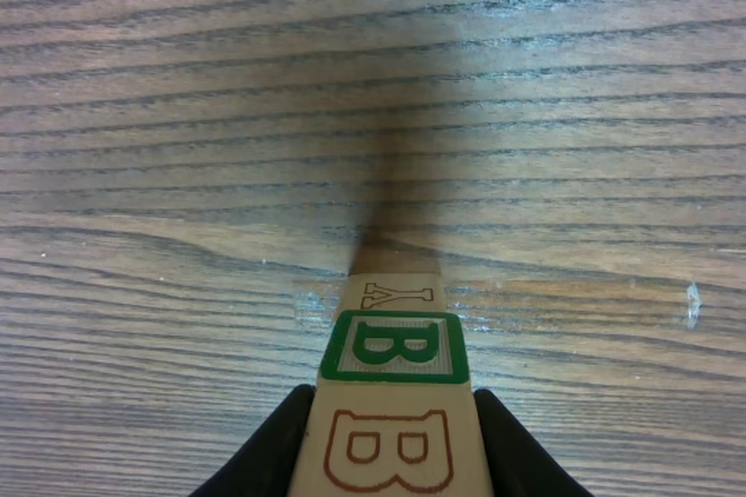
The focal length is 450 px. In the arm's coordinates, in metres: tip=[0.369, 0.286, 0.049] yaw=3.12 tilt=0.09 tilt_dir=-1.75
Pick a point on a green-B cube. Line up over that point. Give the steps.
Green-B cube: at (393, 349)
Spot straight below the gripper: (404, 299)
Error right in the picture ≈ -0.003 m
Error up in the picture ≈ 0.013 m (as if seen from straight overhead; perspective puts the point's pixel below the landing spot)
Picture right, in the arm's axes = (cos(yaw), sin(yaw)) = (cos(3.12), sin(3.12)) = (-1.000, 0.022)
Picture up, in the arm's axes = (-sin(yaw), cos(yaw)) = (-0.022, -1.000)
Move = error right · picture right + error up · picture up = -0.003 · (-1.000, 0.022) + 0.013 · (-0.022, -1.000) = (0.003, -0.013) m
New position = tip + move = (0.369, 0.286) + (0.003, -0.013) = (0.372, 0.273) m
Length of the move = √(0.003² + (-0.013)²) = 0.013 m
Lined up before the move (within 0.02 m)? 0.013 < 0.02, so yes
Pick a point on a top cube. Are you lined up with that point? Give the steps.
Top cube: at (381, 456)
Spot straight below the gripper: (404, 299)
Error right in the picture ≈ -0.004 m
Error up in the picture ≈ 0.011 m (as if seen from straight overhead; perspective puts the point's pixel below the landing spot)
Picture right, in the arm's axes = (cos(yaw), sin(yaw)) = (cos(3.12), sin(3.12)) = (-1.000, 0.022)
Picture up, in the arm's axes = (-sin(yaw), cos(yaw)) = (-0.022, -1.000)
Move = error right · picture right + error up · picture up = -0.004 · (-1.000, 0.022) + 0.011 · (-0.022, -1.000) = (0.004, -0.011) m
New position = tip + move = (0.369, 0.286) + (0.004, -0.011) = (0.373, 0.275) m
Length of the move = √(0.004² + (-0.011)²) = 0.012 m
Lined up (within 0.02 m)? 0.012 < 0.02, so yes
